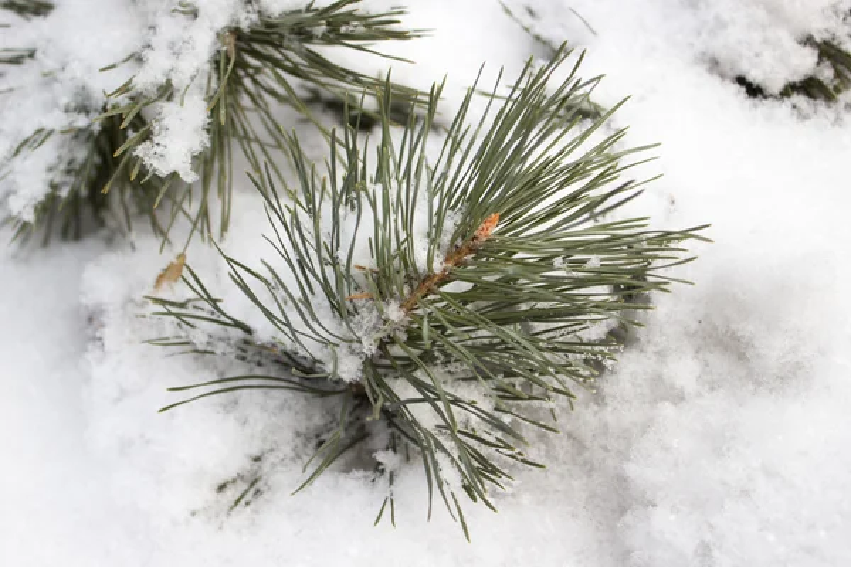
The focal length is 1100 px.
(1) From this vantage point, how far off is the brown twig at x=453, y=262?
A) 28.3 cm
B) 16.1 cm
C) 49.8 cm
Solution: A
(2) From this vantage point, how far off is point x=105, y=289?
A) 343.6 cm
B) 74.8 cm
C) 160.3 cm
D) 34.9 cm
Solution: D
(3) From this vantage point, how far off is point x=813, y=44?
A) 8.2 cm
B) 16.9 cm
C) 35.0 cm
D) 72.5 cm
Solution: C
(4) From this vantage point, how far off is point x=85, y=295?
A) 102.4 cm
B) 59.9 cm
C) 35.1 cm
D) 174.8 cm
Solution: C
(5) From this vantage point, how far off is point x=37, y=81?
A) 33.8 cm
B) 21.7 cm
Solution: A
